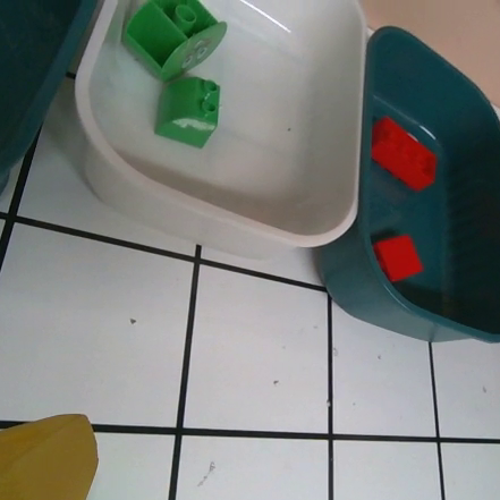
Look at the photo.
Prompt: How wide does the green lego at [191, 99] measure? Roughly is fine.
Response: About 39 mm.

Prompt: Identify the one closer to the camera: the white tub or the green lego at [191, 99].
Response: The green lego.

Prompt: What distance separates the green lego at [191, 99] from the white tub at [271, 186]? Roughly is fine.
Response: About 81 mm.

